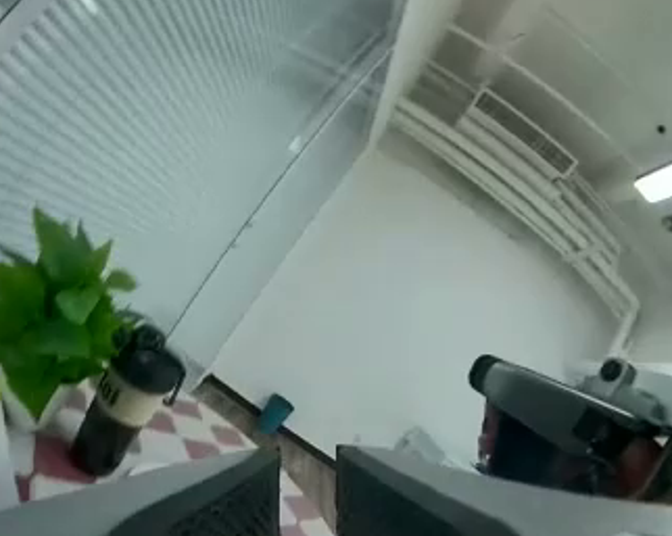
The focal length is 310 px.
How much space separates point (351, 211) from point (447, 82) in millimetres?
1391

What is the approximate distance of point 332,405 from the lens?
248.5 cm

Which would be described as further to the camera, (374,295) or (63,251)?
(374,295)

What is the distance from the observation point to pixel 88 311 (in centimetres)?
21.6

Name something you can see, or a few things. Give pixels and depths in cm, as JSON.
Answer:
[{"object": "green plant", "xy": [49, 297], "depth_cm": 22.8}, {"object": "dark cup", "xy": [122, 391], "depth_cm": 29.7}]

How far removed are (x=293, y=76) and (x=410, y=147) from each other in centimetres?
213.6

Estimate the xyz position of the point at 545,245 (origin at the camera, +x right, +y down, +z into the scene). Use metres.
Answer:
(2.092, -0.262, 2.866)

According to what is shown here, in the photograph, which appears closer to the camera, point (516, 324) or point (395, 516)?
point (395, 516)

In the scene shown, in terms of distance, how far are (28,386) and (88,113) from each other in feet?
1.416

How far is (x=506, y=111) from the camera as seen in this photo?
2031mm

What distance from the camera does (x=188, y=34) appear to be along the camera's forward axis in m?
0.491

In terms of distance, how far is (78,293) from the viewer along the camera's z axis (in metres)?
0.235

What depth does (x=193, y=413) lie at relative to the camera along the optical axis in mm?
610

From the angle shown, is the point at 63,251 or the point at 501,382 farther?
the point at 63,251

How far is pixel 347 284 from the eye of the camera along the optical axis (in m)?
2.605

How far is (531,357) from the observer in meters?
2.709

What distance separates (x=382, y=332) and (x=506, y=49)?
2411 mm

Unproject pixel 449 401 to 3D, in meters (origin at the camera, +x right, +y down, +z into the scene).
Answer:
(1.034, 1.178, 2.588)
